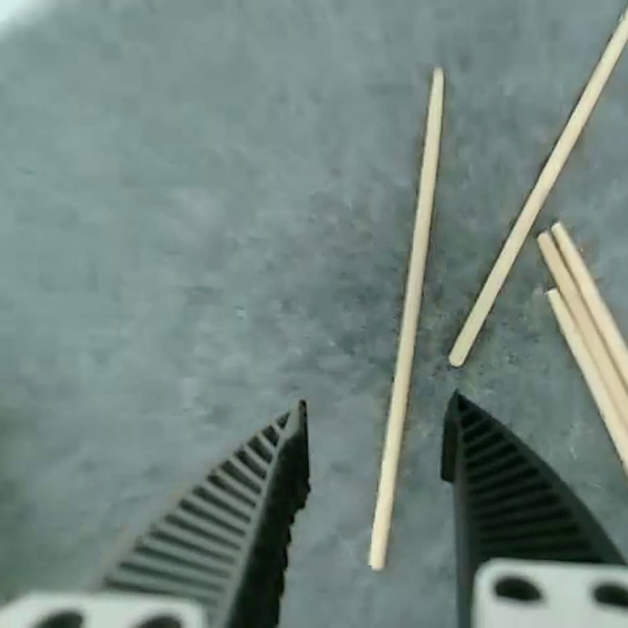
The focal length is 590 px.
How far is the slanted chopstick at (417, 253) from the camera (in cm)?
21.8
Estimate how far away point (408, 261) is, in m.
0.22
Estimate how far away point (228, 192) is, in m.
0.24
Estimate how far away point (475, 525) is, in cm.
8.9
